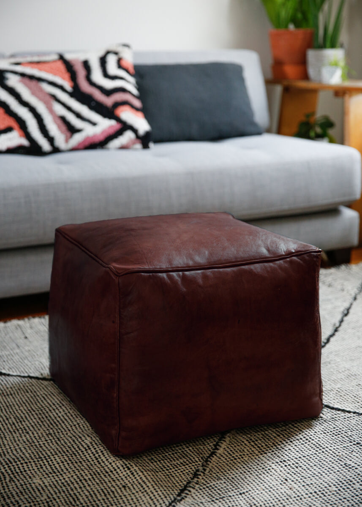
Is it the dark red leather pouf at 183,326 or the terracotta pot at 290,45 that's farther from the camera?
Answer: terracotta pot
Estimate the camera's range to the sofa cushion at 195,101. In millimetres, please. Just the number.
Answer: 3252
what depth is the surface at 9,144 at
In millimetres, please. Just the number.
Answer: 2864
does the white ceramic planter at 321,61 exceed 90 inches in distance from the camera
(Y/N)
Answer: Y
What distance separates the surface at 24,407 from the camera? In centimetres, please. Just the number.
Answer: 214.7
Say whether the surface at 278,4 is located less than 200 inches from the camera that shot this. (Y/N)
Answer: Y
